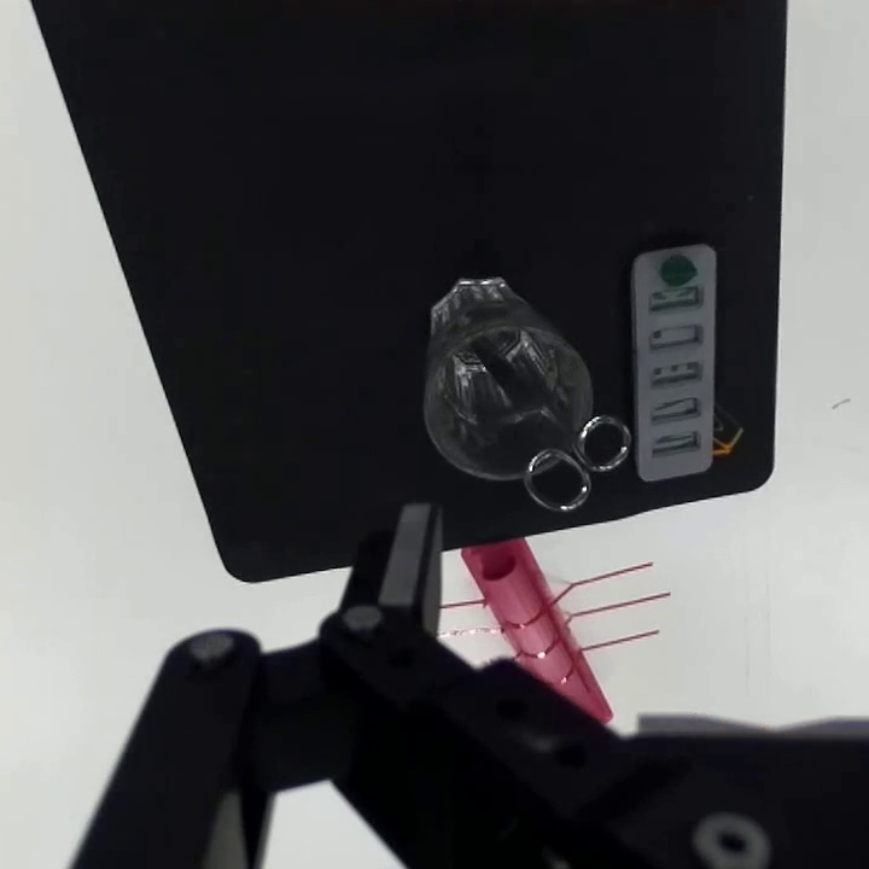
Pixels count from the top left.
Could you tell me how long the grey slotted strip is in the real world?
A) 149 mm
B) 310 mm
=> A
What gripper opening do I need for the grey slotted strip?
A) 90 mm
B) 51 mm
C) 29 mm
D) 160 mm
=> B
